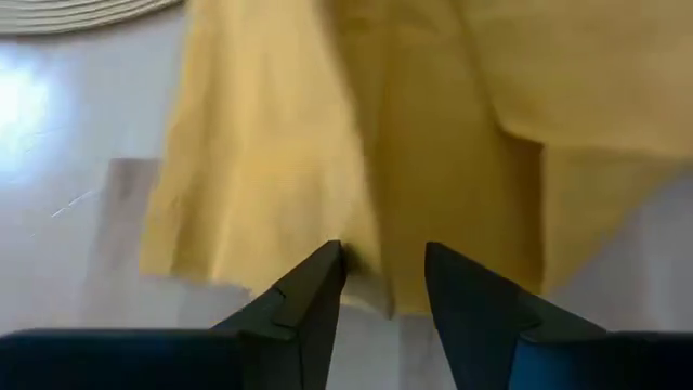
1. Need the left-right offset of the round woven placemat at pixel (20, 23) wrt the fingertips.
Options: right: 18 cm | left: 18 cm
left: 18 cm
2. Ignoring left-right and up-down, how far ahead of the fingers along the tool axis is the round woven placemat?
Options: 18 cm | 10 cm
10 cm
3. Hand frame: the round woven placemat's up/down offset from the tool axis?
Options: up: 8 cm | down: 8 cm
up: 8 cm
